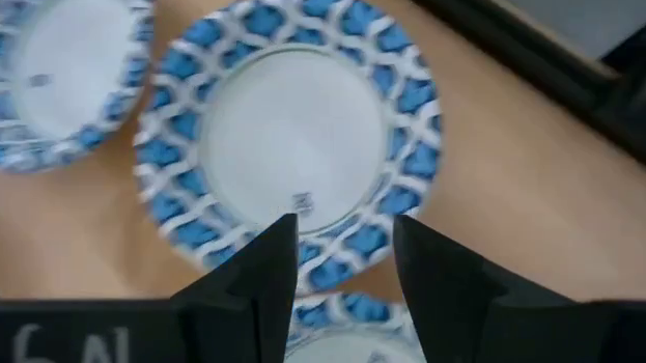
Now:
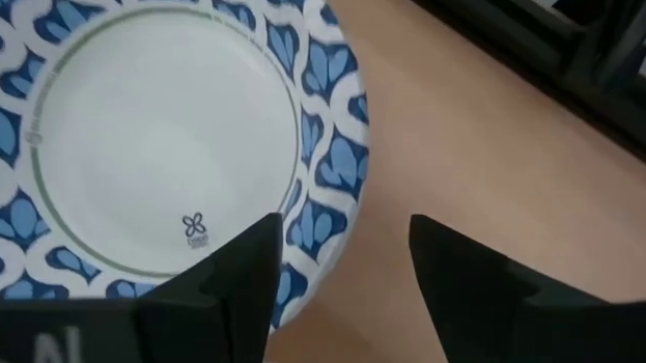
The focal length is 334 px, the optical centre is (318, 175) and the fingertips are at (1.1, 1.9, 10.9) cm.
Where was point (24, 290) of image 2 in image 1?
[196, 227]
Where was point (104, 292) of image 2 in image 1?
[239, 238]
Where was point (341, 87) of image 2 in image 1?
[424, 109]
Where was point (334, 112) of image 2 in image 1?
[416, 126]
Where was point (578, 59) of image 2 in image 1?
[609, 102]
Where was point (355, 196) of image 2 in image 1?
[429, 183]
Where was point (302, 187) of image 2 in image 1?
[387, 177]
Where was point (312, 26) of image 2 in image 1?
[408, 67]
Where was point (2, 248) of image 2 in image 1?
[185, 198]
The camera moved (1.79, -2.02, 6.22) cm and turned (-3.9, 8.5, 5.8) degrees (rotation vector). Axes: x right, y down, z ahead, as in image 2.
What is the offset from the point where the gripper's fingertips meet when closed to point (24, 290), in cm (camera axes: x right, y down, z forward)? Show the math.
In image 1: (196, 227)
Lens distortion: small
Corrected for the turn = (196, 227) rotated by (3.9, -8.5, -5.8) degrees = (143, 222)
Shift in x = 143 - 24 = 119 px
Pixels from centre = 143 - 318 = -175 px
Depth = (focal length · move right - pixels from centre · move ahead) / shift = (334 · 1.79 - (-175) · 6.22) / 119 = (597.86 - (-1088.5)) / 119 = 1686.36 / 119 = 14.2 cm
Right of the camera ≈ -12.7 cm
Down from the camera ≈ 5.0 cm
Offset = (right, down, depth) - fingertips = (-12.7, 5.0, 14.2) - (1.1, 1.9, 10.9) = (-13.8, 3.1, 3.3) cm
Between the fingers? no
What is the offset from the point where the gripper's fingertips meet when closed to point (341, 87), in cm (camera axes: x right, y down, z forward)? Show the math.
In image 1: (424, 109)
Lens distortion: small
Corrected for the turn = (424, 109) rotated by (3.9, -8.5, -5.8) degrees = (365, 80)
Shift in x = 365 - 341 = 24 px
Pixels from centre = 365 - 318 = 47 px
Depth = (focal length · move right - pixels from centre · move ahead) / shift = (334 · 1.79 - 47 · 6.22) / 24 = (597.86 - 292.34) / 24 = 305.52 / 24 = 12.7 cm
Right of the camera = (x - centre x) · depth / focal length = (341 - 318) · 12.7 / 334 = 0.9 cm
Down from the camera = (y - centre y) · depth / focal length = (87 - 175) · 12.7 / 334 = -3.3 cm
Offset = (right, down, depth) - fingertips = (0.9, -3.3, 12.7) - (1.1, 1.9, 10.9) = (-0.2, -5.2, 1.8) cm
Between the fingers? no
